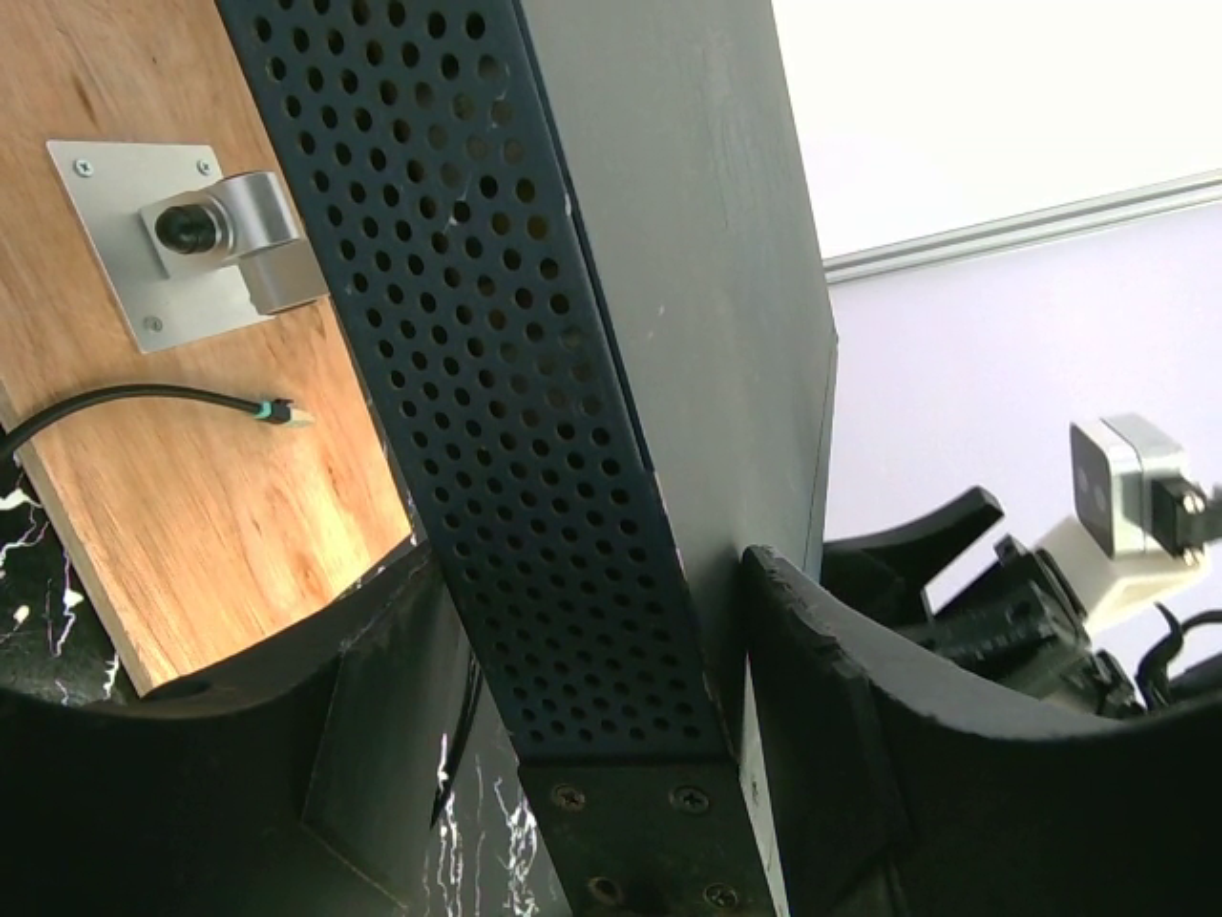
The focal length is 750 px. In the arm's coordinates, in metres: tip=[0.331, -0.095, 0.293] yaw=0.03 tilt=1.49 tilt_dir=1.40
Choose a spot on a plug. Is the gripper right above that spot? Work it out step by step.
Plug: at (281, 409)
Where the gripper would land: (604, 561)
Gap right in the image ≈ 0.136 m, after correcting for the viewing angle (in raw pixels, the point is left of the landing spot)
Gap up in the image ≈ 0.174 m
Image right, in the arm's axes = (cos(yaw), sin(yaw)) = (cos(0.03), sin(0.03)) = (1.000, 0.030)
Image up, in the arm's axes = (-sin(yaw), cos(yaw)) = (-0.030, 1.000)
Move = gap right * image right + gap up * image up = 0.136 * (1.000, 0.030) + 0.174 * (-0.030, 1.000) = (0.131, 0.178) m
New position = tip + move = (0.331, -0.095) + (0.131, 0.178) = (0.462, 0.083) m
Distance to move = sqrt(0.131^2 + 0.178^2) = 0.221 m
Lined up (within 0.02 m)? 0.221 >= 0.02, so no
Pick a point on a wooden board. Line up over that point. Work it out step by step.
Wooden board: at (172, 497)
Where the gripper would land: (604, 561)
Gap right in the image ≈ 0.097 m, after correcting for the viewing angle (in raw pixels, the point is left of the landing spot)
Gap up in the image ≈ 0.102 m
Image right, in the arm's axes = (cos(yaw), sin(yaw)) = (cos(0.03), sin(0.03)) = (1.000, 0.030)
Image up, in the arm's axes = (-sin(yaw), cos(yaw)) = (-0.030, 1.000)
Move = gap right * image right + gap up * image up = 0.097 * (1.000, 0.030) + 0.102 * (-0.030, 1.000) = (0.094, 0.105) m
New position = tip + move = (0.331, -0.095) + (0.094, 0.105) = (0.425, 0.010) m
Distance to move = sqrt(0.094^2 + 0.105^2) = 0.141 m
Lined up already (within 0.02 m)? 0.141 >= 0.02, so no
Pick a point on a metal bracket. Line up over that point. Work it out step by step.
Metal bracket: at (210, 241)
Where the gripper would land: (604, 561)
Gap right in the image ≈ 0.043 m, after correcting for the viewing angle (in raw pixels, the point is left of the landing spot)
Gap up in the image ≈ 0.207 m
Image right, in the arm's axes = (cos(yaw), sin(yaw)) = (cos(0.03), sin(0.03)) = (1.000, 0.030)
Image up, in the arm's axes = (-sin(yaw), cos(yaw)) = (-0.030, 1.000)
Move = gap right * image right + gap up * image up = 0.043 * (1.000, 0.030) + 0.207 * (-0.030, 1.000) = (0.037, 0.208) m
New position = tip + move = (0.331, -0.095) + (0.037, 0.208) = (0.368, 0.113) m
Distance to move = sqrt(0.037^2 + 0.208^2) = 0.211 m
Lined up already (within 0.02 m)? 0.211 >= 0.02, so no
